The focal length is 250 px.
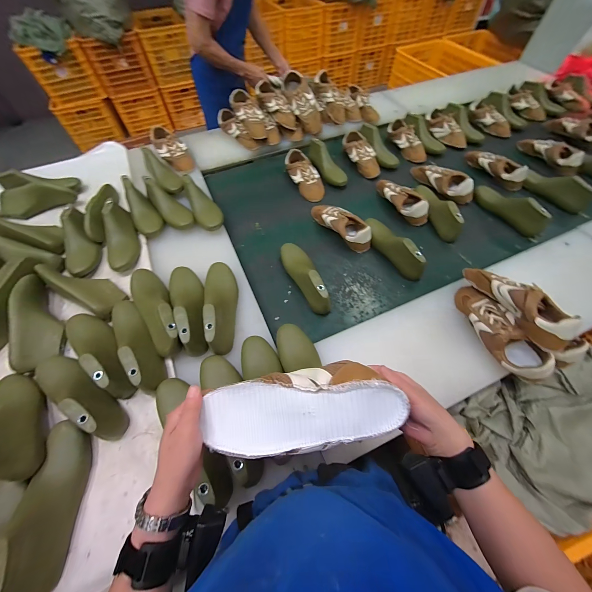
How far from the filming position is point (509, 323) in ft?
1.792

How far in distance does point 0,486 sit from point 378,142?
142.8 cm

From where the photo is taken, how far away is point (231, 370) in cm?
54.6

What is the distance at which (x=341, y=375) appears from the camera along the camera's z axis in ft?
0.998

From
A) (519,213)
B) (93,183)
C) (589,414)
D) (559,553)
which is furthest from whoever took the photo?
(93,183)

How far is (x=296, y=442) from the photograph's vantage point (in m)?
0.302

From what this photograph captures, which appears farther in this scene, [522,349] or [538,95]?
[538,95]

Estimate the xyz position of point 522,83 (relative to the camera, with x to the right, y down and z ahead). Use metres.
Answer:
(1.129, -1.063, 1.263)

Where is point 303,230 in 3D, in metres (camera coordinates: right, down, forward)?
(0.028, -0.229, 0.880)

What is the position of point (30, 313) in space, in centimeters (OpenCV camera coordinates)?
(-62.3, 4.2, 59.4)

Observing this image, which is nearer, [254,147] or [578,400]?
[578,400]

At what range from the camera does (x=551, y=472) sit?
0.583 m

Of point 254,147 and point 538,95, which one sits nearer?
point 254,147

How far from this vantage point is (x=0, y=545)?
0.362 metres

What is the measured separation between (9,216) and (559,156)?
6.647 ft

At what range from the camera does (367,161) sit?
0.996m

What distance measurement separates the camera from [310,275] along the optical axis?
2.159ft

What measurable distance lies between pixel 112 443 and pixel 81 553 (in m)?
0.160

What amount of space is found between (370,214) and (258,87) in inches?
28.48

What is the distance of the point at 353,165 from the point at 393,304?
66.3 centimetres

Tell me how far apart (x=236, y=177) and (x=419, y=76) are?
1646mm

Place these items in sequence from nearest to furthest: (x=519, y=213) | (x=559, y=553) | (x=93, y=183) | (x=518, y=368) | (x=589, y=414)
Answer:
1. (x=559, y=553)
2. (x=518, y=368)
3. (x=589, y=414)
4. (x=519, y=213)
5. (x=93, y=183)

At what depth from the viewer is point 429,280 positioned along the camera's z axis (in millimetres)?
738
